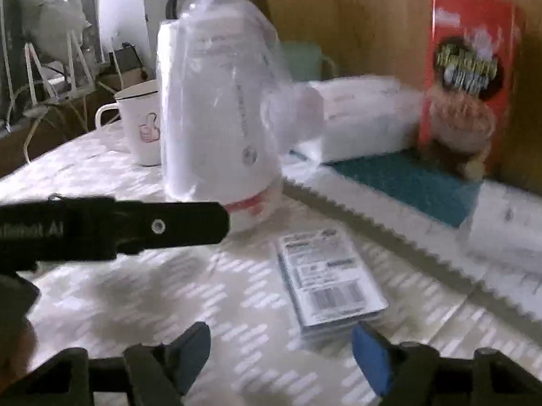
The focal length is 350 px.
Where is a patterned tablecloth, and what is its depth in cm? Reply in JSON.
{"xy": [125, 287], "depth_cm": 20.8}
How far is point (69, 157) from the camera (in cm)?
41.0
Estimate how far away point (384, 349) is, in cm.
9.4
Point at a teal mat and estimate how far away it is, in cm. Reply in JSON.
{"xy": [407, 183], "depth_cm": 29.4}
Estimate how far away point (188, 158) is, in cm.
21.6
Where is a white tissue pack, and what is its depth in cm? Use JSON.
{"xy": [525, 240], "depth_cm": 18.3}
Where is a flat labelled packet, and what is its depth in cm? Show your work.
Position in the image: (327, 282)
Edge pixels: (287, 291), (364, 263)
Apparent size = √((364 - 287)² + (291 - 263)²) = 82 px
Physical size ≈ 4.7 cm
Depth = focal length × physical size / apparent size = 350 × 4.7 / 82 = 20.1 cm
